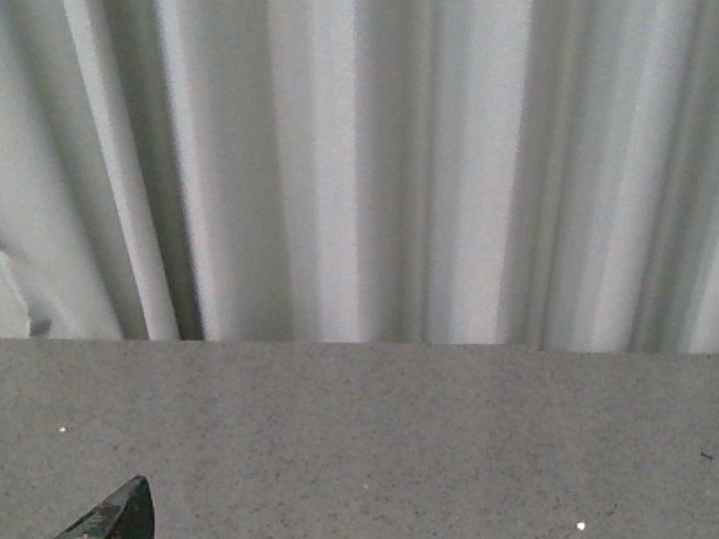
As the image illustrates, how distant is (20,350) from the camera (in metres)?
0.680

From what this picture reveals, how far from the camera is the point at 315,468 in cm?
52.0

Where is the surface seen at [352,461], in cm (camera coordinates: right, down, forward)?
(-0.5, 14.6, 52.5)

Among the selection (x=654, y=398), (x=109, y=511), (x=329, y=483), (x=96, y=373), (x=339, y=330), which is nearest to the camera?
(x=109, y=511)

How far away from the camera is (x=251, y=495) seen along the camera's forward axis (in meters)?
0.495

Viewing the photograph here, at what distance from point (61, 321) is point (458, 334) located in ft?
1.302

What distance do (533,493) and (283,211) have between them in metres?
0.357

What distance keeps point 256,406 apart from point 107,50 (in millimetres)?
314

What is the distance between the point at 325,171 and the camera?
0.643m

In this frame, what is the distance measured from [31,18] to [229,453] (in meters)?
0.386

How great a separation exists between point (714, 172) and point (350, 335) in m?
0.367

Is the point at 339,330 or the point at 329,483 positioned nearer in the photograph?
the point at 329,483

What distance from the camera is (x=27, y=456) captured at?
538 millimetres

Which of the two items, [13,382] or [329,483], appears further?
[13,382]

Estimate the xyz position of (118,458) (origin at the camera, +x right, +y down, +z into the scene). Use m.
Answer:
(-0.186, 0.146, 0.535)

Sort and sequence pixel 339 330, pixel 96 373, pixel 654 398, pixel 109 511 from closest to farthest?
1. pixel 109 511
2. pixel 654 398
3. pixel 96 373
4. pixel 339 330

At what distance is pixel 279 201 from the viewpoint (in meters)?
0.692

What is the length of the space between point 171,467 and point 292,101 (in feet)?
1.073

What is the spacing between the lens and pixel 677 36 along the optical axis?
1.837 ft

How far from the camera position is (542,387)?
611 mm

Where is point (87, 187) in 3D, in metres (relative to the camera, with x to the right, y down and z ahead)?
(-0.248, -0.074, 0.657)

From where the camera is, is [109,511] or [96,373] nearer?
[109,511]

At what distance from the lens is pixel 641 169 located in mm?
610
